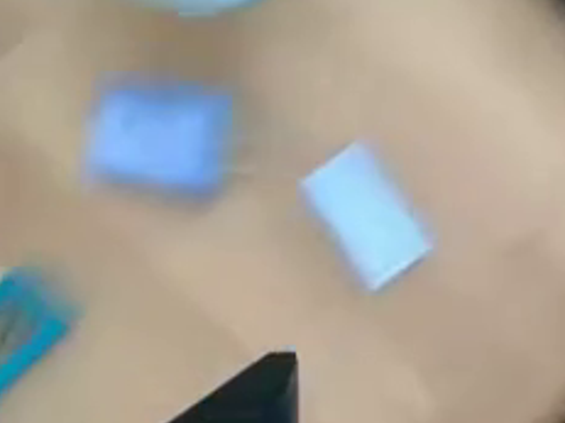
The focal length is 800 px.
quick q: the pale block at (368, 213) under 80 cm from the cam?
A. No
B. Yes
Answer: B. Yes
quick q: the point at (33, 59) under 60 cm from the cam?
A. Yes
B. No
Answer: A. Yes
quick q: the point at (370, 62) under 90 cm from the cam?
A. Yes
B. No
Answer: A. Yes
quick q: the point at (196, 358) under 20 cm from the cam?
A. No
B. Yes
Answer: A. No
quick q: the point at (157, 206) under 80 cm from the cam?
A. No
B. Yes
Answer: B. Yes
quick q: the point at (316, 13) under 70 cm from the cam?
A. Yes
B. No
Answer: A. Yes
